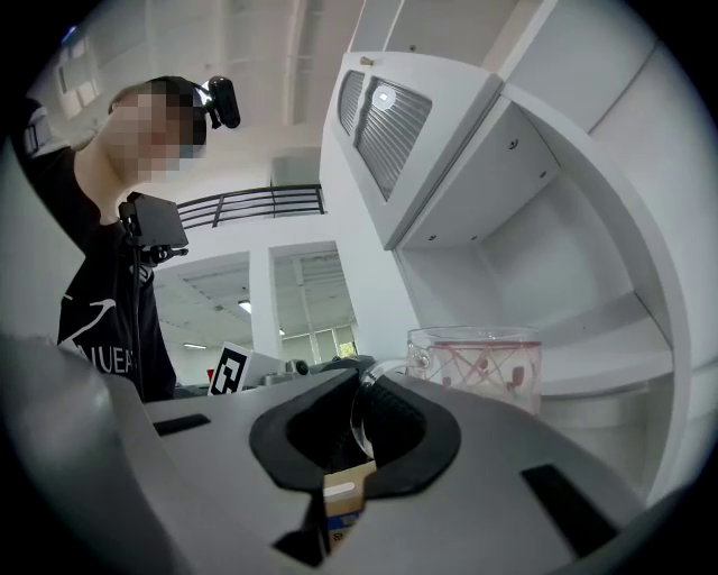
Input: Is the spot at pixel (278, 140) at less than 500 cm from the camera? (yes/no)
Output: Yes
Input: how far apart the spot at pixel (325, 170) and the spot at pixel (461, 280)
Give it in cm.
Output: 225.5
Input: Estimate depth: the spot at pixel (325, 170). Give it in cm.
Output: 189.4
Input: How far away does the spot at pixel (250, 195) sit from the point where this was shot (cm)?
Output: 227.4
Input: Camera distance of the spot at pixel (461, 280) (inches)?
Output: 12.3
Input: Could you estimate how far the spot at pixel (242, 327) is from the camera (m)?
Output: 4.088
